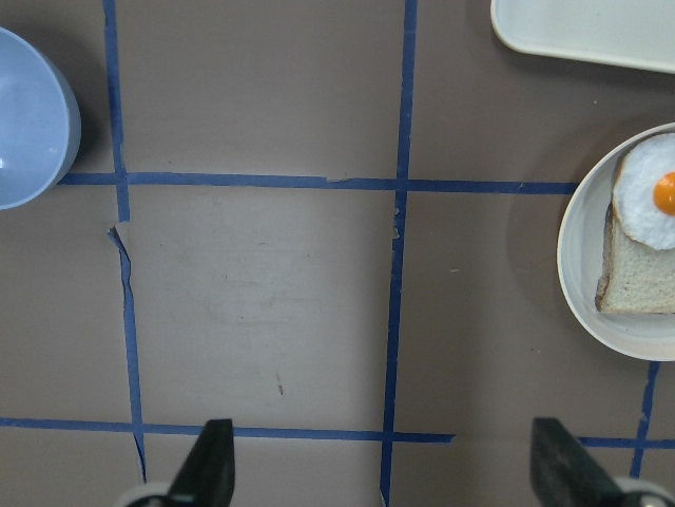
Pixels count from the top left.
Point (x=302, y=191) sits 41.7cm from the camera.
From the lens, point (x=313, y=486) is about 47.7cm away.
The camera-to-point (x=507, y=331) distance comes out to 44.0cm.
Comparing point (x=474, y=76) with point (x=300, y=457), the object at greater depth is point (x=300, y=457).
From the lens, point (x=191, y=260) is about 43.1cm away.
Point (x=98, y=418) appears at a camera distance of 46.6cm.
